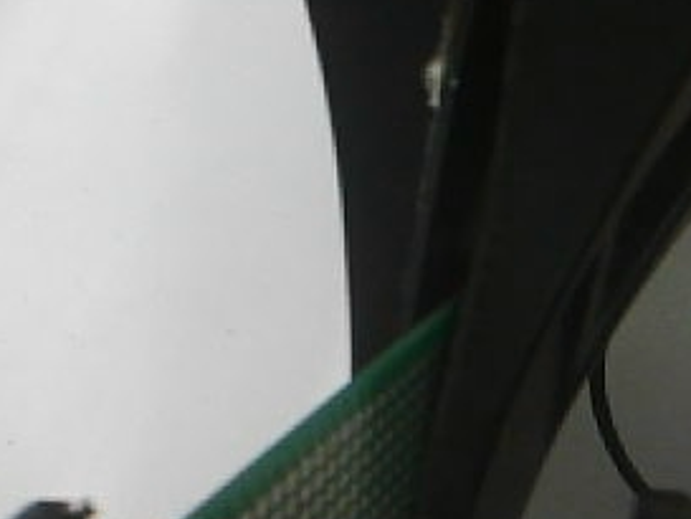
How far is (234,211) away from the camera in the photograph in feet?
1.159

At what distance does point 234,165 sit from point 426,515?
0.783 ft

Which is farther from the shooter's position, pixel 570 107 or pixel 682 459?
pixel 682 459

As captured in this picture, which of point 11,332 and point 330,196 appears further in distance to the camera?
point 330,196

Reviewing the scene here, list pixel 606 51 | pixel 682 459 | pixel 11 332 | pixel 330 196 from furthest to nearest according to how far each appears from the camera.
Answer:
1. pixel 682 459
2. pixel 330 196
3. pixel 11 332
4. pixel 606 51

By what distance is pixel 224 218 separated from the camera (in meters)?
0.351

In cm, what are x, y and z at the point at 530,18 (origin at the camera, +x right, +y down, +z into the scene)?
(1.8, -2.4, 12.4)

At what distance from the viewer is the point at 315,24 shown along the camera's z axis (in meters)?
0.139

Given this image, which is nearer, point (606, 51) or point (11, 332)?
point (606, 51)

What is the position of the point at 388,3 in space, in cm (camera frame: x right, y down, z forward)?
(0.5, -2.7, 13.4)

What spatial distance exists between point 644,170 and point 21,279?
0.778 ft

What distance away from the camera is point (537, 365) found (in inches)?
5.08

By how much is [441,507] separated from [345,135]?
42 mm

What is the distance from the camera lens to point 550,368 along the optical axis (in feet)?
0.432

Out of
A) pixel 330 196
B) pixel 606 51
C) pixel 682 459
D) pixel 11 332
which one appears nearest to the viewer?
pixel 606 51

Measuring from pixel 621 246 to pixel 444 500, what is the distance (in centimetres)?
3.9

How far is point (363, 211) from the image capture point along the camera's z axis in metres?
0.138

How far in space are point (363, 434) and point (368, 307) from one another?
0.022m

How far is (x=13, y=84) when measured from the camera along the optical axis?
36.9cm

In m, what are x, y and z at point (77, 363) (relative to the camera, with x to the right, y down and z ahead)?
(-0.069, 0.027, 0.319)

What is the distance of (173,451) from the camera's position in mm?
309

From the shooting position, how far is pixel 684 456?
117.9 centimetres

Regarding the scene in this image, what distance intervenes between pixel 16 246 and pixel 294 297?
7.6 centimetres
